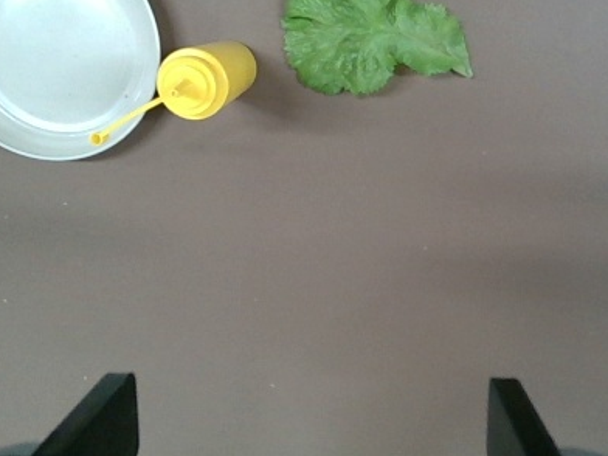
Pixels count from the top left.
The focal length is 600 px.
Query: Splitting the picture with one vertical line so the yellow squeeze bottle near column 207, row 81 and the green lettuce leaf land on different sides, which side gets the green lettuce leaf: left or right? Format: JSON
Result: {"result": "right"}
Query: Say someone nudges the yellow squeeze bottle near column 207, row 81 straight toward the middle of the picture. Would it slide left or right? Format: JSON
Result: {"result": "right"}
